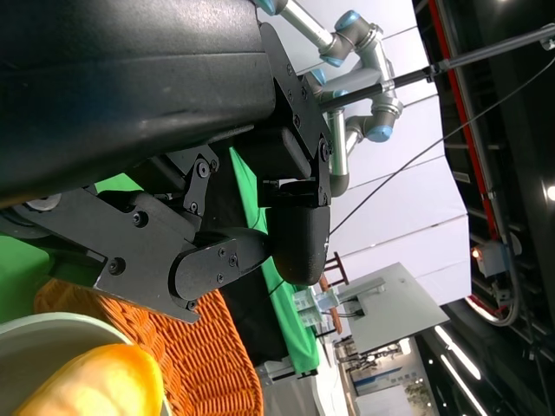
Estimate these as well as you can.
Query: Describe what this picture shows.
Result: A black robot gripper is seen up close near an orange wicker basket and a pale bowl with a yellow-orange item in it, with green cloth, a grey and blue robot arm and an indoor space behind.
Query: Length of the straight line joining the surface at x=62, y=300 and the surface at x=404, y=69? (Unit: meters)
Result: Roughly 2.064 meters.
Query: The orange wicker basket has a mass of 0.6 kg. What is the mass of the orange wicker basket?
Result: The orange wicker basket has a mass of 0.6 kg.
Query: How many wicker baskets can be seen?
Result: There is one wicker basket.
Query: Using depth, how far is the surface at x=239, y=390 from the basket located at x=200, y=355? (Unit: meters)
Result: My estimate is 0.070 meters.
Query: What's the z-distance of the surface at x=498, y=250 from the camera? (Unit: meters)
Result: Its depth is about 4.070 meters.
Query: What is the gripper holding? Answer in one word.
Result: Nothing
